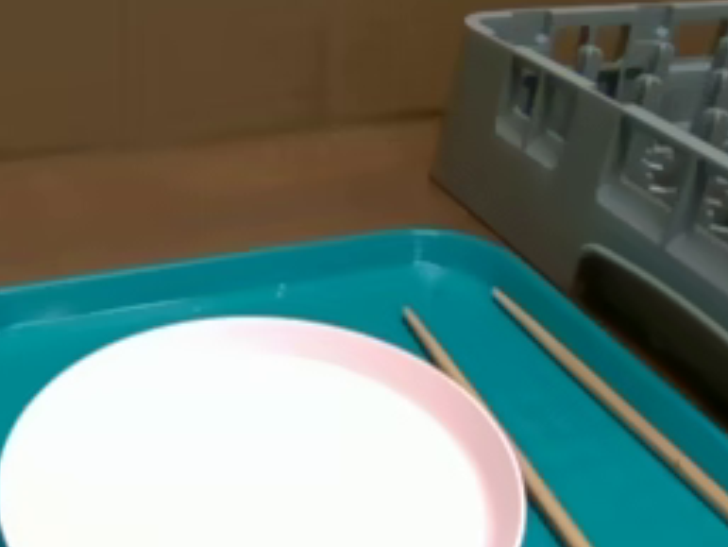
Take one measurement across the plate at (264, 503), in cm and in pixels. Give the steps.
True size ≈ 18.4 cm
Edges: (4, 538), (513, 456)
Apparent size = sqrt((513 - 4)^2 + (538 - 456)^2) = 516 px
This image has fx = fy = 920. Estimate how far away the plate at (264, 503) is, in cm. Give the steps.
Distance = focal length * true size / apparent size = 920 * 18.4 / 516 = 32.8 cm
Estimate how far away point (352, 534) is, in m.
0.33
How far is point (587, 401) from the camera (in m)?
0.41
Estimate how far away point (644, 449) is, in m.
0.38
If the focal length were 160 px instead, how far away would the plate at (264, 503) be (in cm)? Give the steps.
Distance = focal length * true size / apparent size = 160 * 18.4 / 516 = 5.7 cm
